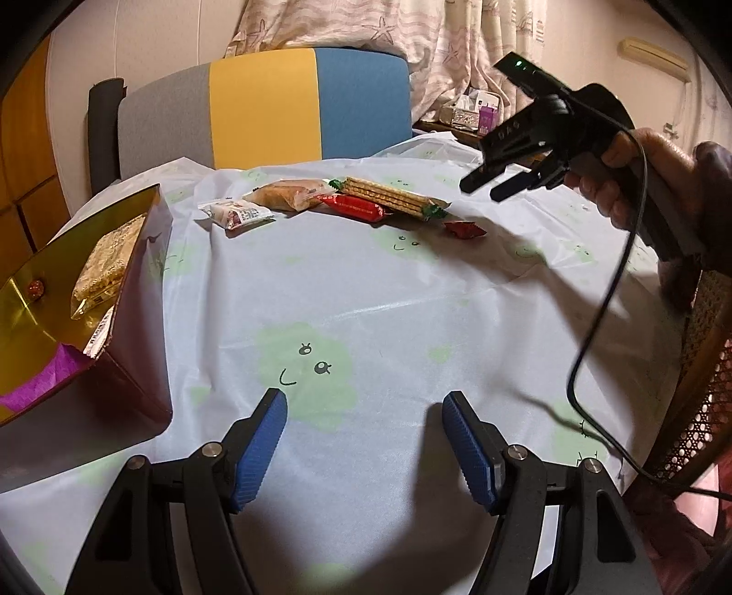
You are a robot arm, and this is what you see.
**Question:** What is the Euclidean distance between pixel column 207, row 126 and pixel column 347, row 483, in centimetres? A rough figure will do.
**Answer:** Roughly 106 centimetres in a straight line.

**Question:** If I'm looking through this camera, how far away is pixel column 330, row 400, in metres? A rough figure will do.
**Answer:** The depth is 0.13 metres.

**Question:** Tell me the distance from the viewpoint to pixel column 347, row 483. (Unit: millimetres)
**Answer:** Around 99 millimetres.

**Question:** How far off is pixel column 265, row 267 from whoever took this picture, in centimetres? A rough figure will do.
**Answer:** Close to 20 centimetres.

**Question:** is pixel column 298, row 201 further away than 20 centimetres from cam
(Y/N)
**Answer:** Y

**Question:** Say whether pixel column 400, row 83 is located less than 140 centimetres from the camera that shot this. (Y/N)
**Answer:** Y

